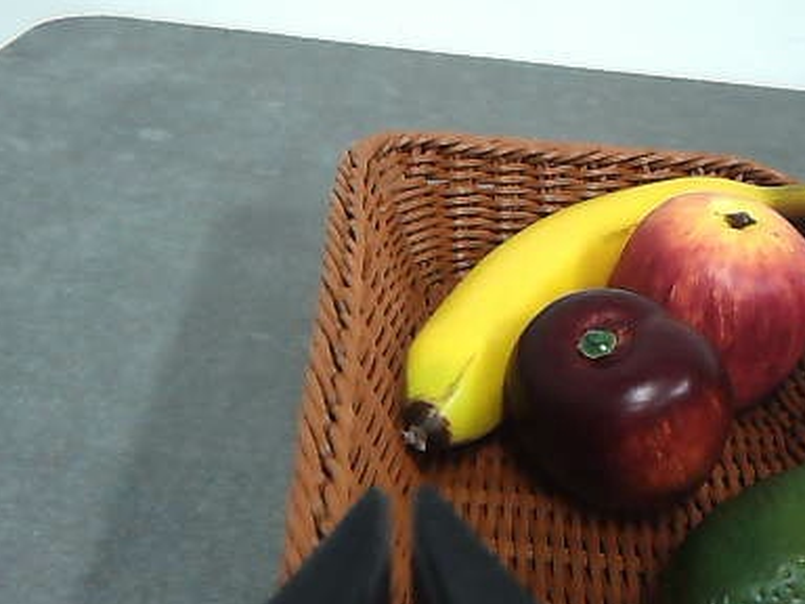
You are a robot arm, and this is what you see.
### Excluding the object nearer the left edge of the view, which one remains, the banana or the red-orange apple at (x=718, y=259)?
the red-orange apple

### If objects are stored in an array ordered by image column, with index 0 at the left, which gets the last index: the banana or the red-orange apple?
the red-orange apple

